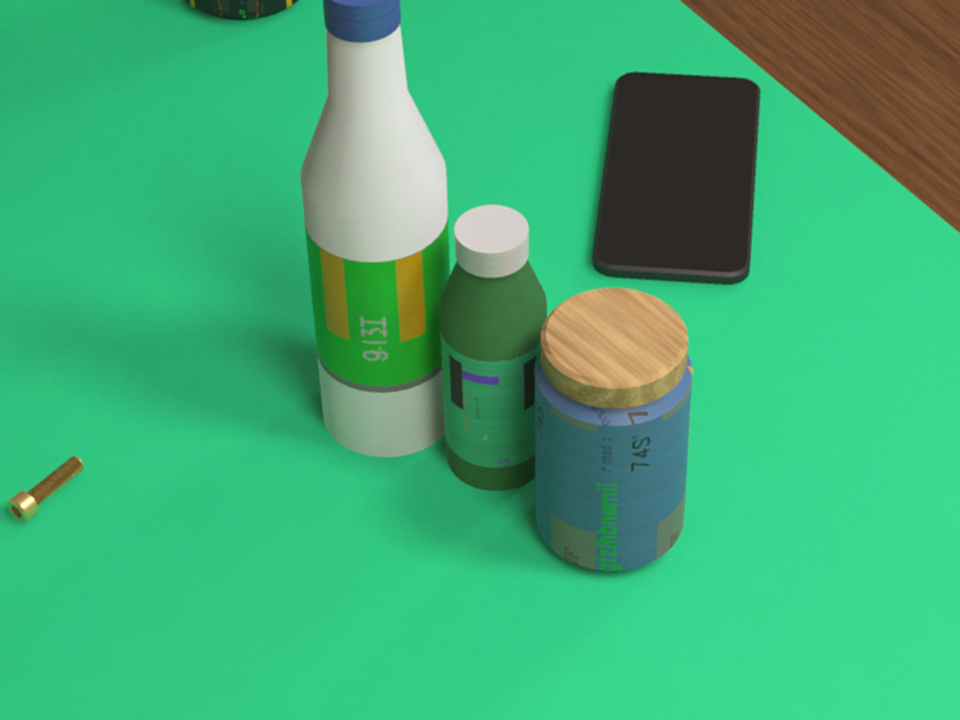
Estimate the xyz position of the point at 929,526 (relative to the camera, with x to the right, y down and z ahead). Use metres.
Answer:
(0.192, 0.071, 1.004)

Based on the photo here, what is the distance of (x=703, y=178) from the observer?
1.163 meters

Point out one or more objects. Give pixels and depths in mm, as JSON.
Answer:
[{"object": "bolt", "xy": [43, 490], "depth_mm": 1019}, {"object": "phone", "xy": [679, 179], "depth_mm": 1163}]

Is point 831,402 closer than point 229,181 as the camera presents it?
Yes

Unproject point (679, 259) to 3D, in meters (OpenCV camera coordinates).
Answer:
(0.095, -0.048, 1.120)

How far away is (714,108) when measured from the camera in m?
1.203

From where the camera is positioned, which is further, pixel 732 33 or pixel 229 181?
pixel 732 33

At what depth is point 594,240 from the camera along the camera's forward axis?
3.718 feet

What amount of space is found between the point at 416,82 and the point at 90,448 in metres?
0.300

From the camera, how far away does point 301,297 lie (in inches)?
44.02

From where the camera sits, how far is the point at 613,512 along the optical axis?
95.7 centimetres

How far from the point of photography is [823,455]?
1.036 m

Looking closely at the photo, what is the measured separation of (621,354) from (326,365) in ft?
0.512

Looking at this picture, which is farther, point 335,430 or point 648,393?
point 335,430

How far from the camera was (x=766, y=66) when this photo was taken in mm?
2317

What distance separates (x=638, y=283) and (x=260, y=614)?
262 millimetres

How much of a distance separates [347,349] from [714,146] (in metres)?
0.272

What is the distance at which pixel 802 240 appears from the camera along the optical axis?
1.140m
